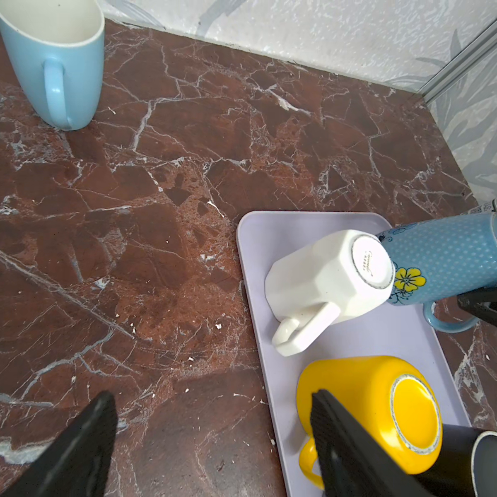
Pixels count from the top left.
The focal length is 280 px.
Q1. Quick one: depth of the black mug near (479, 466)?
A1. 22.0 cm

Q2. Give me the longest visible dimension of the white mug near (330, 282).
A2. 12.4 cm

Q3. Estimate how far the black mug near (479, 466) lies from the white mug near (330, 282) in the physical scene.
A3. 17.4 cm

